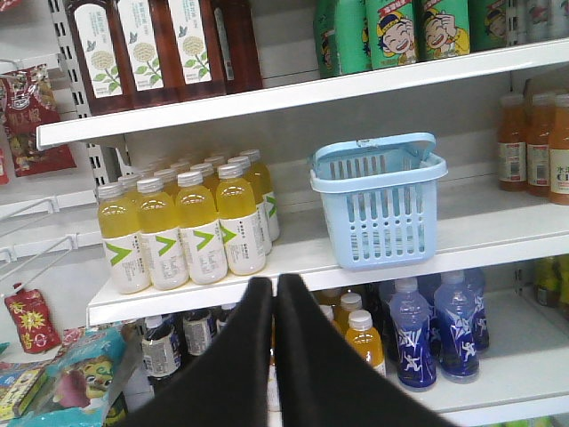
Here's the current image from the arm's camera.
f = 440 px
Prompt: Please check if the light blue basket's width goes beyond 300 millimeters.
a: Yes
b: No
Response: b

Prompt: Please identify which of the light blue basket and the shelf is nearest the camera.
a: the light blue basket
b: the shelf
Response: a

